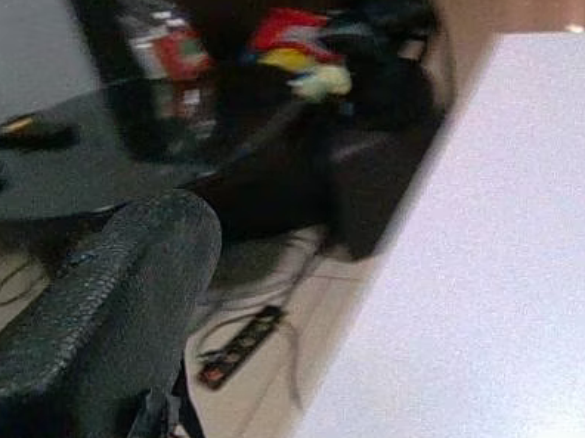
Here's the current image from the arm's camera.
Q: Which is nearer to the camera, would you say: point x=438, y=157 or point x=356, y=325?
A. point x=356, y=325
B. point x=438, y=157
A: A
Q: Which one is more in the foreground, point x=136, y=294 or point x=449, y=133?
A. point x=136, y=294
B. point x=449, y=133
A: A
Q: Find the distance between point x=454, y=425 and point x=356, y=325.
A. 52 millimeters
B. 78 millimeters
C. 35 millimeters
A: B
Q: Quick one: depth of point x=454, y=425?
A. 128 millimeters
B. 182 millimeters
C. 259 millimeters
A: C
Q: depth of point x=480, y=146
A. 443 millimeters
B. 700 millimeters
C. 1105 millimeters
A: A
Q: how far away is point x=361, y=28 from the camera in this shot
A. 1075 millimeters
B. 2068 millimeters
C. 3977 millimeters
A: A
